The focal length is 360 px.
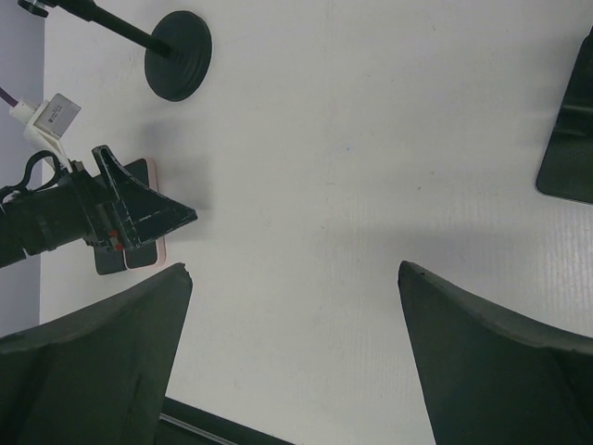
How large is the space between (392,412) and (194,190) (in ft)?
1.074

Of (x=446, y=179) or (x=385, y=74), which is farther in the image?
(x=385, y=74)

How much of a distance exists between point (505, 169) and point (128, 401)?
28.7 centimetres

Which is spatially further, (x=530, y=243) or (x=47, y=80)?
(x=47, y=80)

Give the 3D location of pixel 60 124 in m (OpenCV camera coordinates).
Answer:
(-0.227, -0.098, 0.343)

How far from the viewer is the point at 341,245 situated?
34.6 centimetres

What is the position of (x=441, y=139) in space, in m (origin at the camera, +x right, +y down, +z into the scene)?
(0.120, -0.073, 0.300)

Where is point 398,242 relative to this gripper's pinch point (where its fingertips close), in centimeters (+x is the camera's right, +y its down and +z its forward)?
(9.0, -0.4, 16.8)

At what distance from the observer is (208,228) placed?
17.21 inches

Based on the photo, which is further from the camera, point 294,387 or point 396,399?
point 294,387

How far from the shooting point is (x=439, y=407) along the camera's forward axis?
10.7cm

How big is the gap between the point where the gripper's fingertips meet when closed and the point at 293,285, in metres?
0.227

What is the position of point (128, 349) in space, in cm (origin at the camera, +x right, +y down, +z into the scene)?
(-4.5, 3.3, 9.6)

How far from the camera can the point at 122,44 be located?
1.764ft

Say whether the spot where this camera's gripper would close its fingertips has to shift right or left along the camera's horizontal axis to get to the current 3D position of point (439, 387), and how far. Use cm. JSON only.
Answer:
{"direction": "right", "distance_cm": 4.4}

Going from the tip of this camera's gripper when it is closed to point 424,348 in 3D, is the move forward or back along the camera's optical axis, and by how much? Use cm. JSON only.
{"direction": "back", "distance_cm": 3.1}

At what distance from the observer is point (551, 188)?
0.843 ft

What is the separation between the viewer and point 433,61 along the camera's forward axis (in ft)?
0.998

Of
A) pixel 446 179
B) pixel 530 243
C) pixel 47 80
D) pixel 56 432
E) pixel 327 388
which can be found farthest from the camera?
pixel 47 80

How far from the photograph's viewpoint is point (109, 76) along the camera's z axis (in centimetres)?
55.3

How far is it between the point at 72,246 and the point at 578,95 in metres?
0.687

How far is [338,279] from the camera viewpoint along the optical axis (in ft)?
1.137

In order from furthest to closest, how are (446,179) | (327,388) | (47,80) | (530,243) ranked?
(47,80) → (327,388) → (446,179) → (530,243)

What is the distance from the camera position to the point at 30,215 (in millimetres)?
319

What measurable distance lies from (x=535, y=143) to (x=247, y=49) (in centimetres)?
30.8

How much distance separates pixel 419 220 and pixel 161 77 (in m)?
0.372

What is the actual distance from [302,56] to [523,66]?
20.3cm
